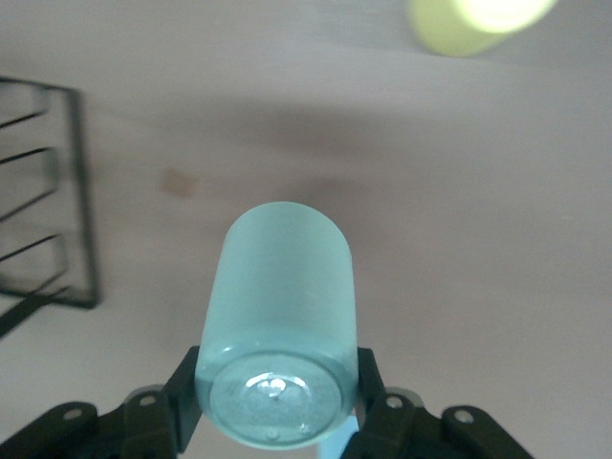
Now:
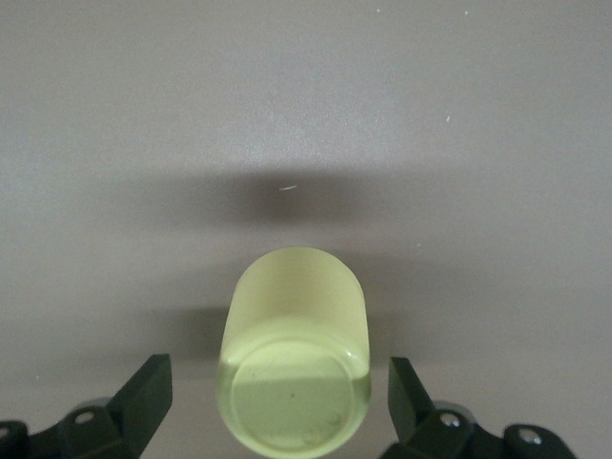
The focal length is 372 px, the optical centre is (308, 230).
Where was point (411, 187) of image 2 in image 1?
out of view
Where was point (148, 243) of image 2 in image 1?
out of view
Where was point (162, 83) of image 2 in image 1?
out of view
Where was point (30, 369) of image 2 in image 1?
[247, 15]
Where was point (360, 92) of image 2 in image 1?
out of view
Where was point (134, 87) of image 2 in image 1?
out of view
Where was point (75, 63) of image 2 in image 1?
out of view
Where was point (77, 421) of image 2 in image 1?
on the gripper
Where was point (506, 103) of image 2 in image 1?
out of view
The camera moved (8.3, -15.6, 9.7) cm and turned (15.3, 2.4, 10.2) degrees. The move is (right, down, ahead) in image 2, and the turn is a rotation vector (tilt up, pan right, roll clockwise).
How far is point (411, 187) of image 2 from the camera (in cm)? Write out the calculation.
In image 1: out of view, so can't triangulate
Depth by eye ≈ 20.2 cm
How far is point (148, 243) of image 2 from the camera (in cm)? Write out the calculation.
In image 1: out of view, so can't triangulate
Depth by eye ≈ 20.6 cm
